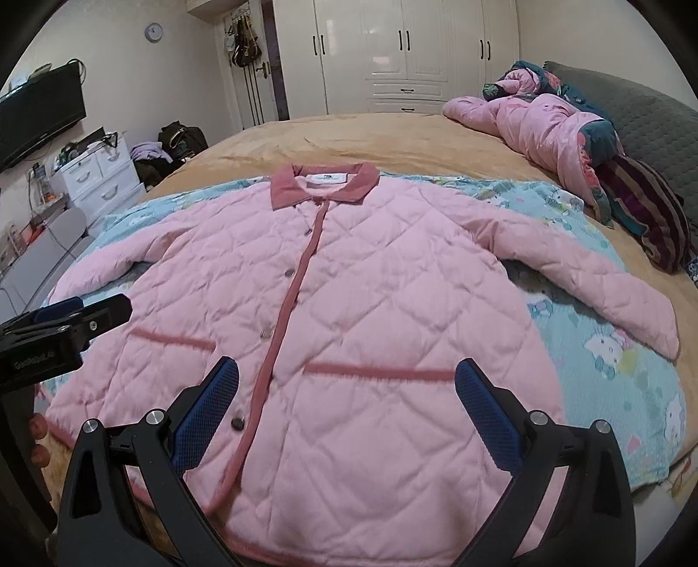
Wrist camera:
Estimate the distance between the camera and the spot at pixel column 189, row 325. Give it in millimeters. Roughly is fine. Spell it out.
=> two hundred sixty-seven millimetres
Do you think the spot at pixel column 305, row 335 or the spot at pixel column 277, row 296 is closer to the camera?
=> the spot at pixel column 305, row 335
Which would the camera see as farther away: the spot at pixel column 346, row 293 or the spot at pixel column 312, row 422?
=> the spot at pixel column 346, row 293
